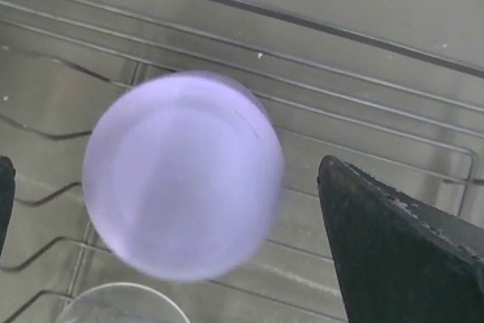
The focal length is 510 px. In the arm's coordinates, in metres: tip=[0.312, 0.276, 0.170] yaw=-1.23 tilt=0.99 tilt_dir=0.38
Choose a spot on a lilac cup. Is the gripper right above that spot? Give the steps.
Lilac cup: at (181, 172)
Where the gripper would land: (165, 167)
Offset right in the picture ~ 0.005 m
Offset up in the picture ~ -0.002 m
Picture right, in the arm's axes = (cos(yaw), sin(yaw)) = (cos(-1.23), sin(-1.23)) = (0.334, -0.942)
Picture up, in the arm's axes = (-sin(yaw), cos(yaw)) = (0.942, 0.334)
Move = offset right * picture right + offset up * picture up = 0.005 * (0.334, -0.942) + (-0.002) * (0.942, 0.334) = (0.000, -0.005) m
New position = tip + move = (0.312, 0.276) + (0.000, -0.005) = (0.312, 0.271) m
Distance to move = sqrt(0.000**2 + (-0.005)**2) = 0.005 m
Lined up (within 0.02 m)? 0.005 < 0.02, so yes
